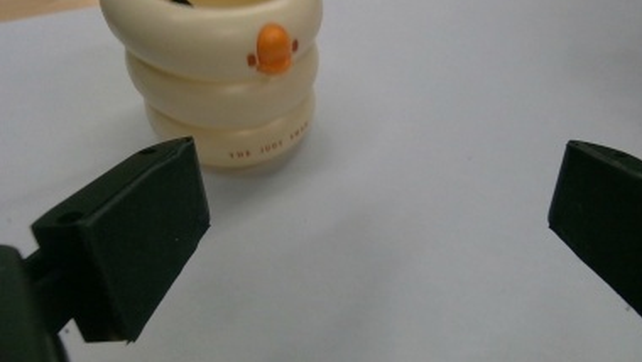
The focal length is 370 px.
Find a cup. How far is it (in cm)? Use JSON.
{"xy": [222, 53], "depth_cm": 15.2}
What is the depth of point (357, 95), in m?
0.277
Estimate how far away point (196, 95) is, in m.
0.168
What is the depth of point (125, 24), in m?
0.151
